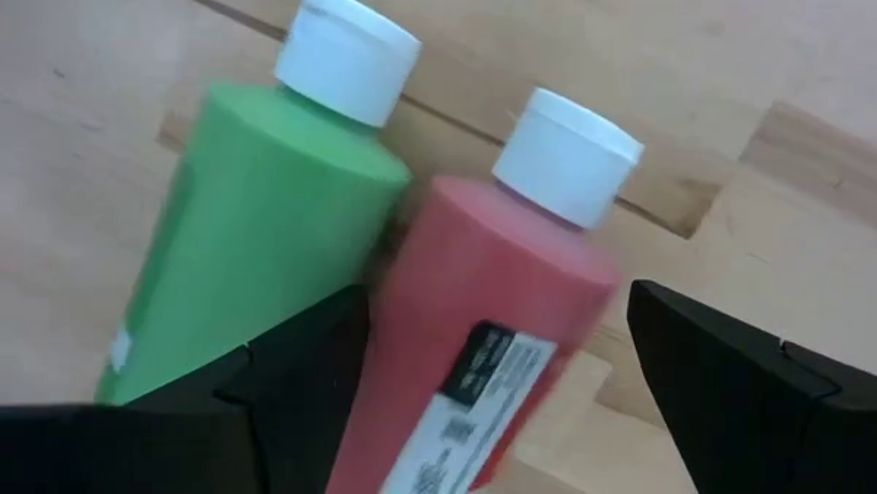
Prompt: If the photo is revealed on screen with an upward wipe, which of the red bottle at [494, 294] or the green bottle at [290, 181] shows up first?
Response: the red bottle

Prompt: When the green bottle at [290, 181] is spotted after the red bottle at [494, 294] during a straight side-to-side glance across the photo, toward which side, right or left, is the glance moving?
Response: left

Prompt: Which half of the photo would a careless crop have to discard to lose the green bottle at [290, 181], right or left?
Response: left

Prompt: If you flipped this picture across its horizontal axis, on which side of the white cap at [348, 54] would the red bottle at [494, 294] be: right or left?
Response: right

